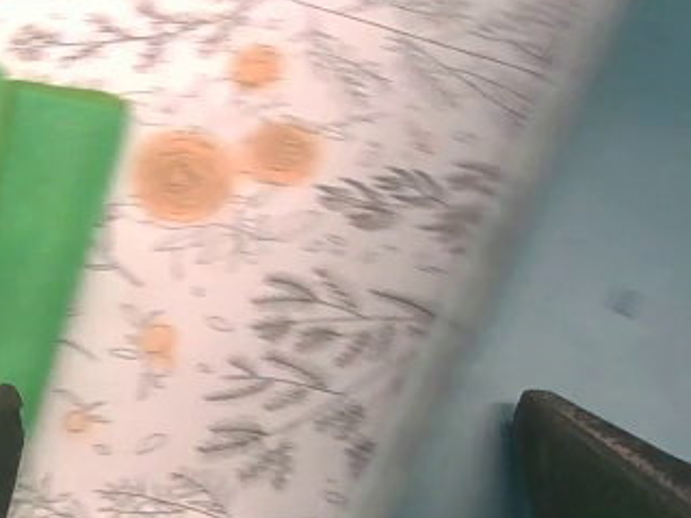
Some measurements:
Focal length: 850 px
nearer item, pixel 642,55 vs pixel 592,7: pixel 642,55
Euclidean pixel 512,302–pixel 642,55: 5.8 cm
depth of pixel 55,482: 29.8 cm
